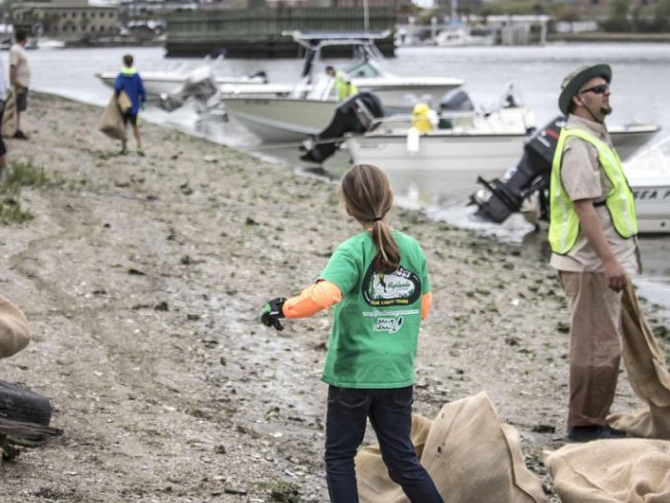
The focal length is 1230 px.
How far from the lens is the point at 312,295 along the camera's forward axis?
4.32 m

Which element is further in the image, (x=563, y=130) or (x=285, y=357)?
(x=285, y=357)

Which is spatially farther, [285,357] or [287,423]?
[285,357]

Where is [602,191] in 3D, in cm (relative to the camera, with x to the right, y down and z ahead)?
(143, -32, 656)

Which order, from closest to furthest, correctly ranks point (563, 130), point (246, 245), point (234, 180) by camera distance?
point (563, 130), point (246, 245), point (234, 180)

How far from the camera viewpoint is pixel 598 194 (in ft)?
21.3

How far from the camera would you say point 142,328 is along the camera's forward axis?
28.3 ft

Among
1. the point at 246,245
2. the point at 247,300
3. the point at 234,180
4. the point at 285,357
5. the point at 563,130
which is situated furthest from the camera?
the point at 234,180

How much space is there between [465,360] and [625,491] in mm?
3746

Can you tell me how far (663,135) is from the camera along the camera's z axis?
37.0m

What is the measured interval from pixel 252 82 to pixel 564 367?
104 feet

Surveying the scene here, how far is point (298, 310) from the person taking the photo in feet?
14.1

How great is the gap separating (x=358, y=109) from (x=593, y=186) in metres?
19.5

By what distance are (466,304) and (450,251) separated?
368 centimetres

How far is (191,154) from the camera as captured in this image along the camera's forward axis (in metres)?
22.9

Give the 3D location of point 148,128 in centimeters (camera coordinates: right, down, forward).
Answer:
(-456, -301, 3013)

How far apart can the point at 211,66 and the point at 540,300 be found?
36.0 m

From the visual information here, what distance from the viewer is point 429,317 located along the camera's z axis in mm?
10135

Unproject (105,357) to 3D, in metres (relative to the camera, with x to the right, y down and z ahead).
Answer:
(-1.44, 0.66, 7.72)

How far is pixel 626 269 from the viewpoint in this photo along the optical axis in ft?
21.7

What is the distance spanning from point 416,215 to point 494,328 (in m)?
9.14

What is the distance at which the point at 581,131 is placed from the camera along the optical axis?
21.5ft

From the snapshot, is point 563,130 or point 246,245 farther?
point 246,245
